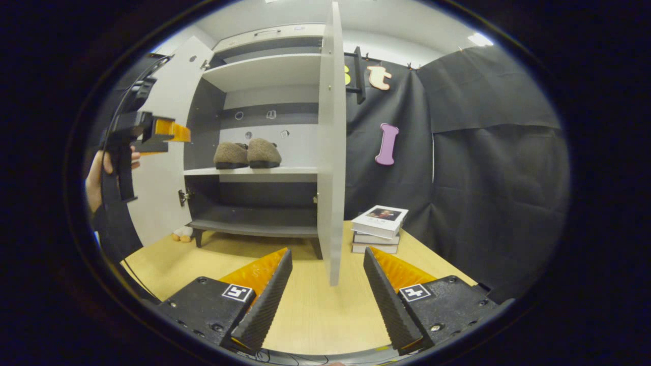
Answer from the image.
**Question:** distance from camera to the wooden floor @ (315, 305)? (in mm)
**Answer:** 363

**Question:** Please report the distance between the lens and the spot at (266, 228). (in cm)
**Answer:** 52.8

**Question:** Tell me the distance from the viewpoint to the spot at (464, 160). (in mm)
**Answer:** 860

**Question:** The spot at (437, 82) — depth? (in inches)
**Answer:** 37.2

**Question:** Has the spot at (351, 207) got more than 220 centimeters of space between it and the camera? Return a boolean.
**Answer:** false

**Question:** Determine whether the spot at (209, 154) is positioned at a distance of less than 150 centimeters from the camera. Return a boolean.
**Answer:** true

